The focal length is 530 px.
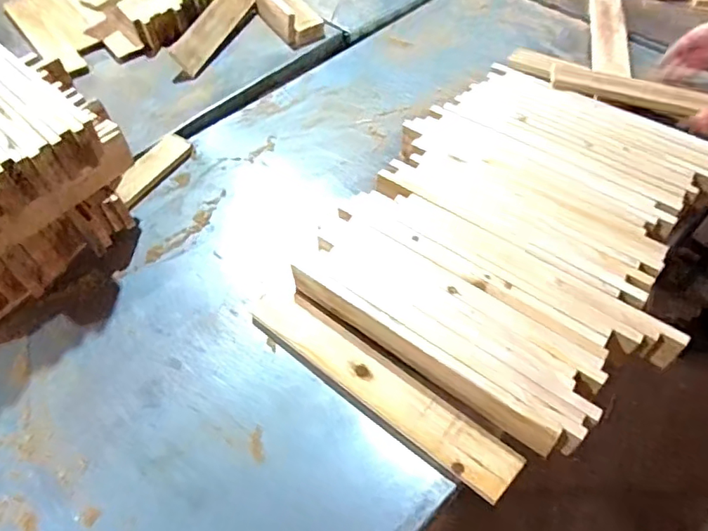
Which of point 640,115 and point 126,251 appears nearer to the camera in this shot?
point 126,251

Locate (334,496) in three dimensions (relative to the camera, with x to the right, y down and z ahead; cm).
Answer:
(-2.9, 33.7, 76.1)

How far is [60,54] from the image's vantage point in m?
1.34

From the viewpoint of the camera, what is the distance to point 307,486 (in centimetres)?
77.3

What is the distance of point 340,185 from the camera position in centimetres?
112.8

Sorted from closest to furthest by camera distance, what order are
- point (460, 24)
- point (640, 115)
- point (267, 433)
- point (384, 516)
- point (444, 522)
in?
point (384, 516)
point (267, 433)
point (640, 115)
point (444, 522)
point (460, 24)

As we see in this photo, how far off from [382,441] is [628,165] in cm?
72.3

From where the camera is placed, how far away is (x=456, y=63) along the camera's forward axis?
1.38m

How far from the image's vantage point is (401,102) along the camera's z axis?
1.29 metres

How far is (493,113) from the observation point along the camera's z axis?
1.14 meters

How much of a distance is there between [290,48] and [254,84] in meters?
0.17

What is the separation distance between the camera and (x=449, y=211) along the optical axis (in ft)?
3.22

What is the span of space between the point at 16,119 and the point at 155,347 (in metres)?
0.46

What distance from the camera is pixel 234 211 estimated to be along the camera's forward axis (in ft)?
3.55

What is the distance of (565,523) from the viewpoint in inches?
49.68

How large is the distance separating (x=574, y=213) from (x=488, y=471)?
0.49m

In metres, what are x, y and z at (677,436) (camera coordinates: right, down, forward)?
(0.940, 0.499, 1.570)

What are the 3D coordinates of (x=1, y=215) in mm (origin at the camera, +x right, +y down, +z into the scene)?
(-566, -79, 819)

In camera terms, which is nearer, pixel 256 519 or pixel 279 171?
pixel 256 519

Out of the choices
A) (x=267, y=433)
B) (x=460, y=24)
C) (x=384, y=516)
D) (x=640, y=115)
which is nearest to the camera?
(x=384, y=516)

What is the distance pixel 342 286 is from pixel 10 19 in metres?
1.38

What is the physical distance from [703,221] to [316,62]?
1193 millimetres
